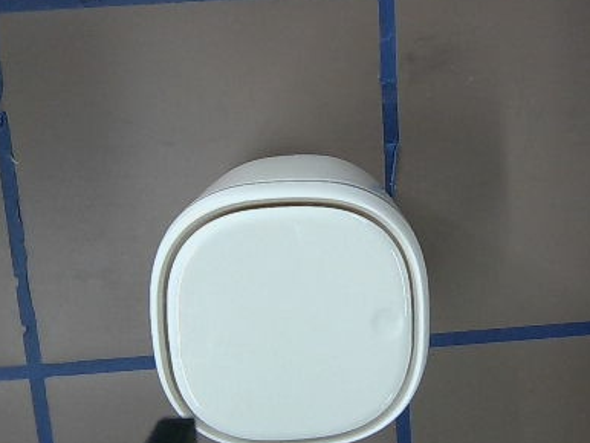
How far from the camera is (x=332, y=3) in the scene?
42.6cm

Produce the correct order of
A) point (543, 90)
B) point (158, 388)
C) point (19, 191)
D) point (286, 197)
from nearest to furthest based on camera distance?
point (286, 197)
point (543, 90)
point (19, 191)
point (158, 388)

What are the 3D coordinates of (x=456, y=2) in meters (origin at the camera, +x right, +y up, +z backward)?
(0.099, 0.136, -0.422)

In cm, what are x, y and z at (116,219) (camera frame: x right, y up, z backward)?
(-11.3, 0.2, -46.7)

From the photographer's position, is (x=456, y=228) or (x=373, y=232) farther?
(x=456, y=228)

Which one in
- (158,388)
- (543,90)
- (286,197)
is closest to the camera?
(286,197)

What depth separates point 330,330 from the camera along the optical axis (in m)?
0.337

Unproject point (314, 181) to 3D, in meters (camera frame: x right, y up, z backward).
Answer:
(0.009, 0.019, -0.327)

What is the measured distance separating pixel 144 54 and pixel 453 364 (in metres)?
0.287

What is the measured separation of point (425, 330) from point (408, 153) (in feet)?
0.471

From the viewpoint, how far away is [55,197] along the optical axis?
465 millimetres

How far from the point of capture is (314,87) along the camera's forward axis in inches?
17.32

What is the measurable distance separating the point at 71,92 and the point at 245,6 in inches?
4.73

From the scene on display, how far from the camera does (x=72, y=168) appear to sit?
459 millimetres

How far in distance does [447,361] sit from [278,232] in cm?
21.4

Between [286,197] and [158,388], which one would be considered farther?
[158,388]

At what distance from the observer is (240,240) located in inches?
12.79

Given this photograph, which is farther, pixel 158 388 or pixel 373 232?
pixel 158 388

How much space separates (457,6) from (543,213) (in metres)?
0.146

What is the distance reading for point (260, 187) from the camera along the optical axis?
324 mm

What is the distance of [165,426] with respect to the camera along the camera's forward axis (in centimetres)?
14.5

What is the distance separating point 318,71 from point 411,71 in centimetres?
5.9

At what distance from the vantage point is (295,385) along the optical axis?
345mm
